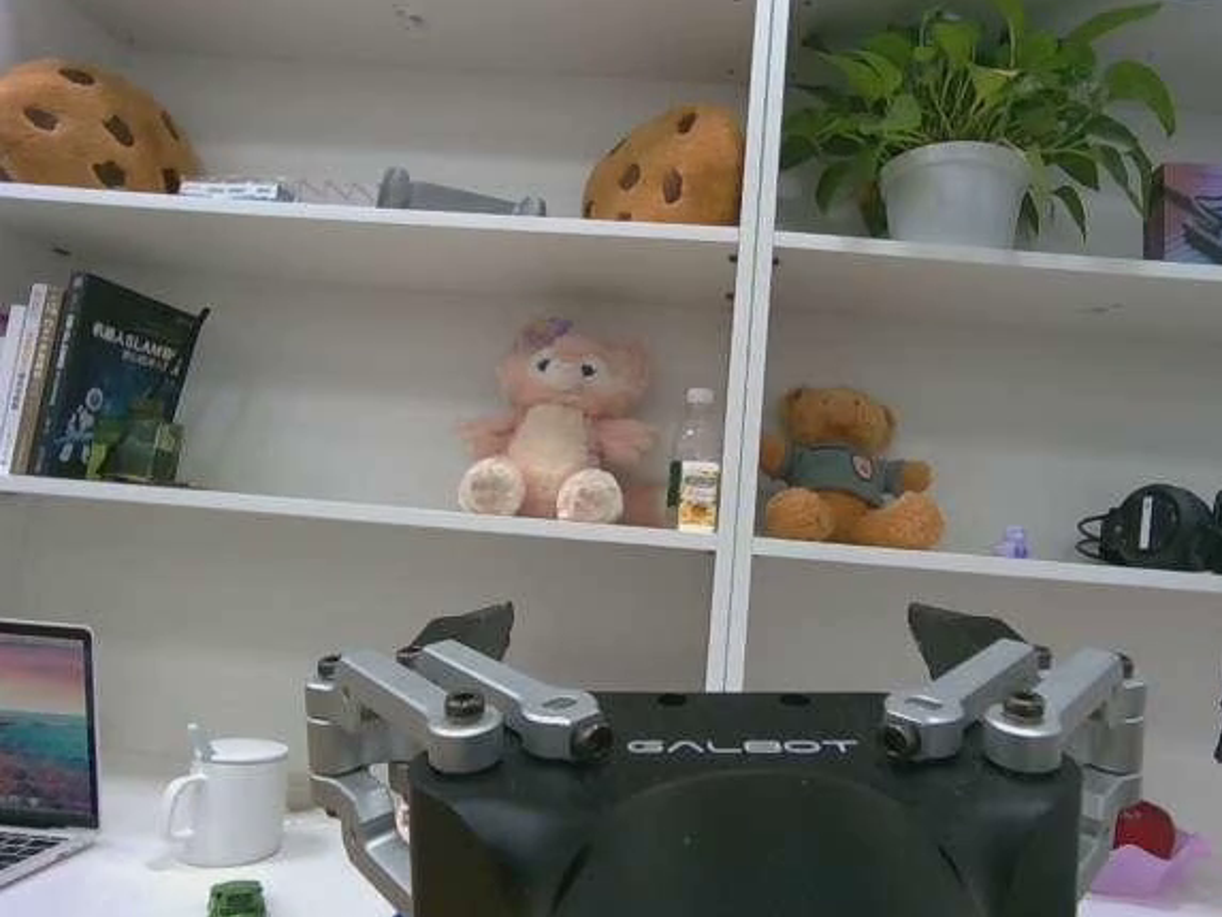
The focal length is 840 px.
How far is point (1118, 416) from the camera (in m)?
1.14
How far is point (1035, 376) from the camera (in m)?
1.15
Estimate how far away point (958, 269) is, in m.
0.96
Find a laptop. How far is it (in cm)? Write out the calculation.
Location: (43, 734)
Opposite edges: (49, 625), (49, 864)
Size in the image = 864 - 625 = 239 px
Physical size ~ 20.7 cm
Distance from the camera = focal length * physical size / size in the image = 840 * 20.7 / 239 = 72.8 cm
